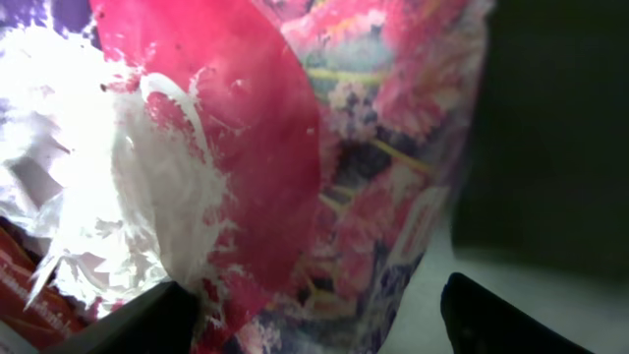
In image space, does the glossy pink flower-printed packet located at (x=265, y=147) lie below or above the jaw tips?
The glossy pink flower-printed packet located at (x=265, y=147) appears above the jaw tips in the frame.
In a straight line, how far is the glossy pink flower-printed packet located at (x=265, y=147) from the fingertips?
The glossy pink flower-printed packet located at (x=265, y=147) is 2.3 in away.
